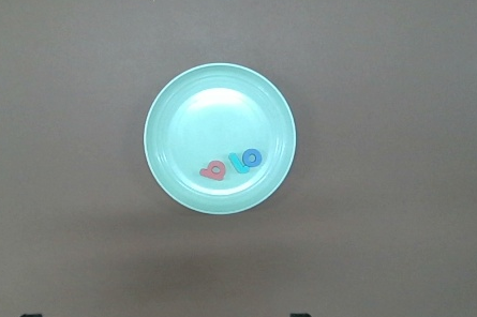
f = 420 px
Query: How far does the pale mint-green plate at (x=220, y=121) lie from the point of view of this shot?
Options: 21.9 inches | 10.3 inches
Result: 21.9 inches
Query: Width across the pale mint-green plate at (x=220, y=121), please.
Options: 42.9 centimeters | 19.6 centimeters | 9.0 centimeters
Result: 19.6 centimeters
